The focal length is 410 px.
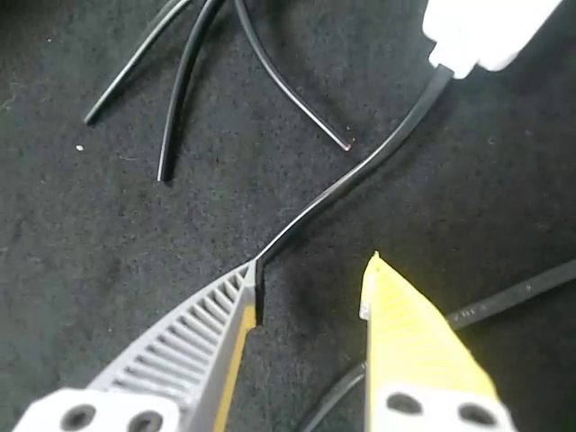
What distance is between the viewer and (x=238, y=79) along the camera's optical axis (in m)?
0.137

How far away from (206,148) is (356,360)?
0.280 ft

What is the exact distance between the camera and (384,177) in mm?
128

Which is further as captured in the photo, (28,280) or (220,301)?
(28,280)

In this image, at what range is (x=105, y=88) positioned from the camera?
14.6 centimetres

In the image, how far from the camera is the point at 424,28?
0.399 ft

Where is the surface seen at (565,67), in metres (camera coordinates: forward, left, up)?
(0.118, -0.083, 0.041)

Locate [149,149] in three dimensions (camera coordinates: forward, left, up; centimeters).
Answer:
(14.4, 4.5, 2.2)

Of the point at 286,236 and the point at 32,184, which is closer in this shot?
the point at 286,236

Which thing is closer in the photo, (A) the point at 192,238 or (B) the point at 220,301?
(B) the point at 220,301

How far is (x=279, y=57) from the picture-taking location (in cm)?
13.5

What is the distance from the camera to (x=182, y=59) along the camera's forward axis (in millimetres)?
134

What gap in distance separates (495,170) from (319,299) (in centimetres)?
6.6

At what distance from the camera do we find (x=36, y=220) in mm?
154

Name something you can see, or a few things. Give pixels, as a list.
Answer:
- black cable (360, 166)

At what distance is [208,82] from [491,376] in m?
0.129

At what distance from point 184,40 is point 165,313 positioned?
95mm

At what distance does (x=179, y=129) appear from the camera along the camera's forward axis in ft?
0.465
